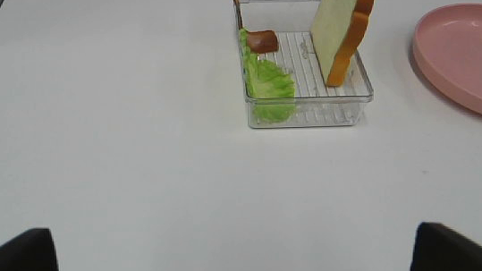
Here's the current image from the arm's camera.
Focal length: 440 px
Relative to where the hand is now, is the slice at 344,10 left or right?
It's right for the slice at 344,10.
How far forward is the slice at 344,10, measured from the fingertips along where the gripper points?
39.4 cm ahead.
